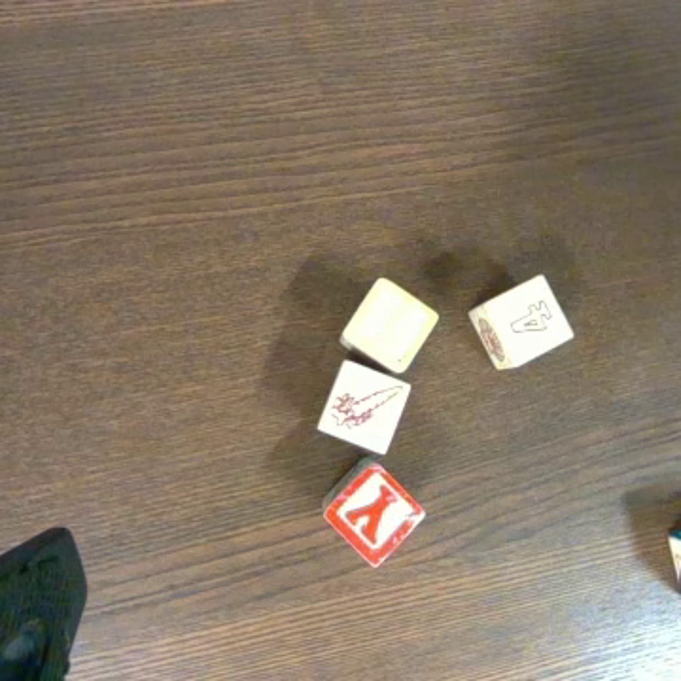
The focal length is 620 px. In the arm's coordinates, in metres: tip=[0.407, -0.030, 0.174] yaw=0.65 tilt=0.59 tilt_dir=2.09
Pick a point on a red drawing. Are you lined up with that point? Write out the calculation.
Red drawing: at (362, 405)
Spot straight below the gripper: (350, 471)
Gap right in the image ≈ 0.004 m
Gap up in the image ≈ 0.027 m
Image right, in the arm's axes = (cos(yaw), sin(yaw)) = (cos(0.65), sin(0.65)) = (0.796, 0.605)
Image up, in the arm's axes = (-sin(yaw), cos(yaw)) = (-0.605, 0.796)
Move = gap right × image right + gap up × image up = 0.004 × (0.796, 0.605) + 0.027 × (-0.605, 0.796) = (-0.013, 0.024) m
Target = tip + move = (0.407, -0.030) + (-0.013, 0.024) = (0.394, -0.006) m
Distance to move = √((-0.013)² + 0.024²) = 0.027 m
Lined up (within 0.02 m)? 0.027 ≥ 0.02, so no
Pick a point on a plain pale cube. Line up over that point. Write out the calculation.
Plain pale cube: at (390, 324)
Spot straight below the gripper: (350, 471)
Gap right in the image ≈ 0.015 m
Gap up in the image ≈ 0.061 m
Image right, in the arm's axes = (cos(yaw), sin(yaw)) = (cos(0.65), sin(0.65)) = (0.796, 0.605)
Image up, in the arm's axes = (-sin(yaw), cos(yaw)) = (-0.605, 0.796)
Move = gap right × image right + gap up × image up = 0.015 × (0.796, 0.605) + 0.061 × (-0.605, 0.796) = (-0.025, 0.058) m
Target = tip + move = (0.407, -0.030) + (-0.025, 0.058) = (0.382, 0.028) m
Distance to move = √((-0.025)² + 0.058²) = 0.063 m
Lined up before moving (within 0.02 m)? 0.063 ≥ 0.02, so no
